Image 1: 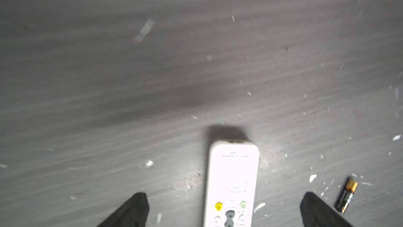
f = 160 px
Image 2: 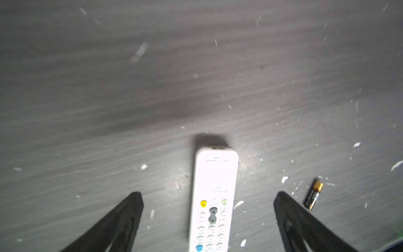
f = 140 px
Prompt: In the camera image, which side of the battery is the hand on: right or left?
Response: Left

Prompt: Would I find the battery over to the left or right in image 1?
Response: Right

